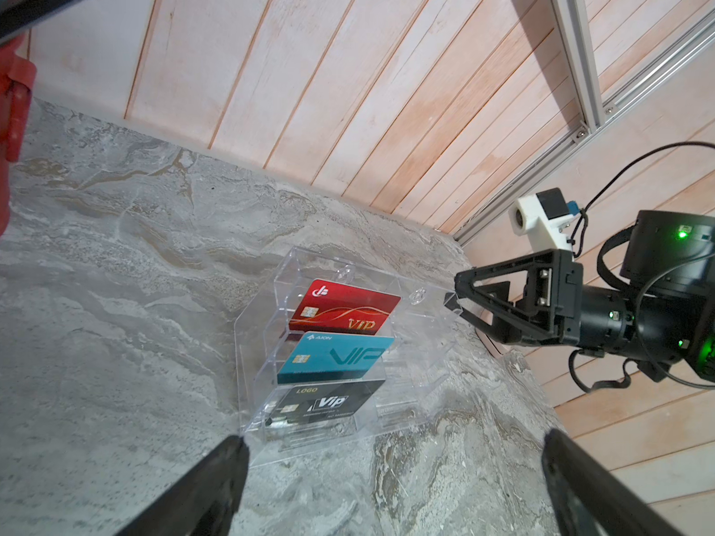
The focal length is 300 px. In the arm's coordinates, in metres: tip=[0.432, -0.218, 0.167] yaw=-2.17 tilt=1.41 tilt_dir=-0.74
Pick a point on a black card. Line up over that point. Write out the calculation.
Black card: pixel (325, 404)
Spot straight below the gripper: below the picture
Error right in the picture: about 0.034 m
Error up in the picture: about 0.076 m
Picture right, in the arm's axes = (cos(yaw), sin(yaw)) = (cos(-2.17), sin(-2.17)) = (-0.564, -0.826)
Picture up, in the arm's axes = (-sin(yaw), cos(yaw)) = (0.826, -0.564)
Move = error right * picture right + error up * picture up = 0.034 * (-0.564, -0.826) + 0.076 * (0.826, -0.564) = (0.044, -0.071) m
Target = tip + move = (0.432, -0.218) + (0.044, -0.071) = (0.476, -0.289) m
Length of the move = sqrt(0.044^2 + (-0.071)^2) = 0.084 m
Lined up before the move (within 0.02 m)? 0.084 >= 0.02, so no
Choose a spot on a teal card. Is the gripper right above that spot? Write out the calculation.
Teal card: pixel (334, 360)
Spot straight below the gripper: below the picture
Error right in the picture: about 0.023 m
Error up in the picture: about 0.092 m
Picture right, in the arm's axes = (cos(yaw), sin(yaw)) = (cos(-2.17), sin(-2.17)) = (-0.564, -0.826)
Picture up, in the arm's axes = (-sin(yaw), cos(yaw)) = (0.826, -0.564)
Move = error right * picture right + error up * picture up = 0.023 * (-0.564, -0.826) + 0.092 * (0.826, -0.564) = (0.063, -0.071) m
Target = tip + move = (0.432, -0.218) + (0.063, -0.071) = (0.495, -0.289) m
Length of the move = sqrt(0.063^2 + (-0.071)^2) = 0.095 m
Lined up (within 0.02 m)? 0.095 >= 0.02, so no
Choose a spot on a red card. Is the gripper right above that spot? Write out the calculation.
Red card: pixel (344, 308)
Spot straight below the gripper: below the picture
Error right in the picture: about 0.009 m
Error up in the picture: about 0.113 m
Picture right, in the arm's axes = (cos(yaw), sin(yaw)) = (cos(-2.17), sin(-2.17)) = (-0.564, -0.826)
Picture up, in the arm's axes = (-sin(yaw), cos(yaw)) = (0.826, -0.564)
Move = error right * picture right + error up * picture up = 0.009 * (-0.564, -0.826) + 0.113 * (0.826, -0.564) = (0.088, -0.071) m
Target = tip + move = (0.432, -0.218) + (0.088, -0.071) = (0.520, -0.289) m
Length of the move = sqrt(0.088^2 + (-0.071)^2) = 0.113 m
Lined up (within 0.02 m)? 0.113 >= 0.02, so no
